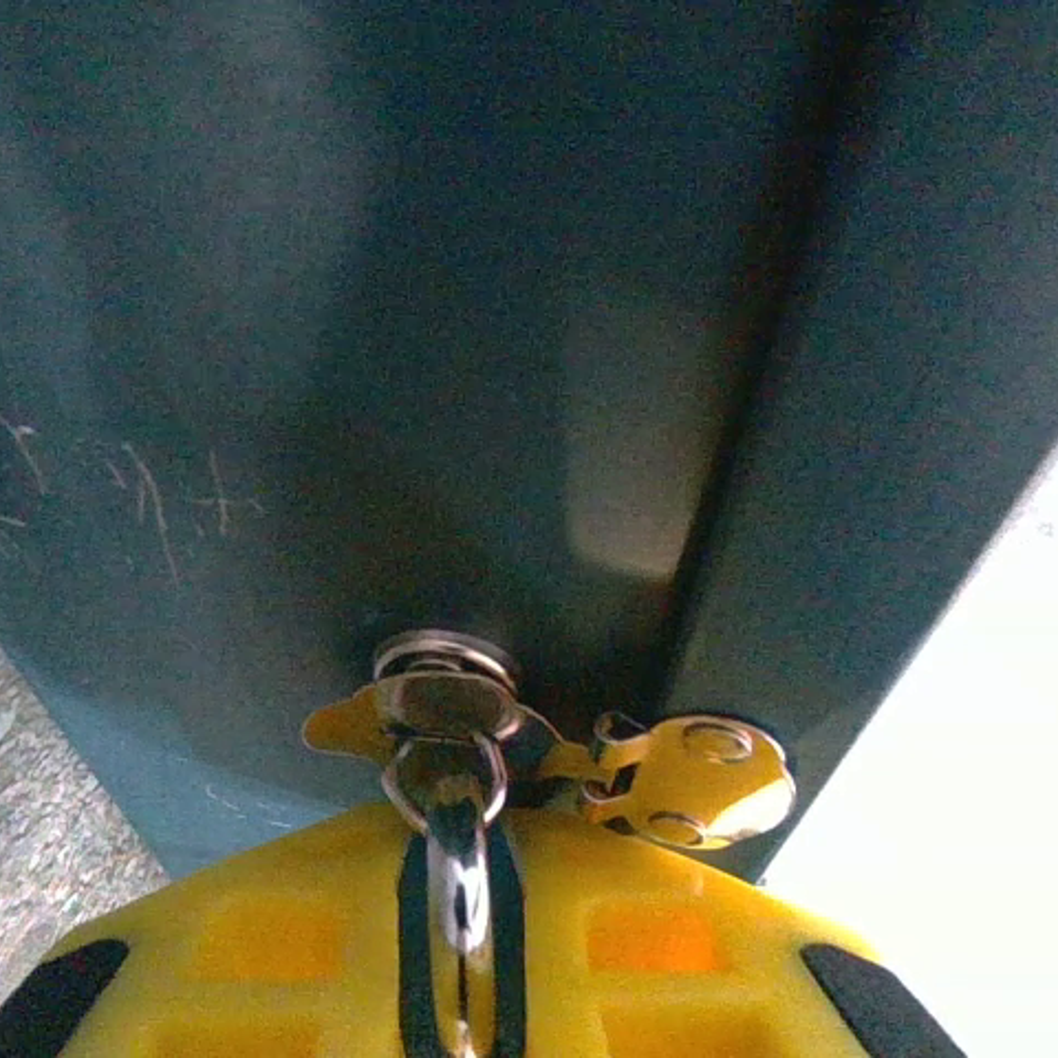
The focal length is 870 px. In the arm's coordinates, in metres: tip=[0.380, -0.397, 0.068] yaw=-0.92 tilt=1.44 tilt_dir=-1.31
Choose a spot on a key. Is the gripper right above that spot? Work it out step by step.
Key: at (444, 781)
Where the gripper would land: (52, 795)
Error right in the image ≈ -0.003 m
Error up in the image ≈ 0.025 m
Image right, in the arm's axes = (cos(yaw), sin(yaw)) = (cos(-0.92), sin(-0.92)) = (0.606, -0.796)
Image up, in the arm's axes = (-sin(yaw), cos(yaw)) = (0.796, 0.606)
Move = error right × image right + error up × image up = -0.003 × (0.606, -0.796) + 0.025 × (0.796, 0.606) = (0.018, 0.018) m
Target = tip + move = (0.380, -0.397) + (0.018, 0.018) = (0.398, -0.379) m
Distance to move = √(0.018² + 0.018²) = 0.025 m
Lined up (within 0.02 m)? 0.025 ≥ 0.02, so no
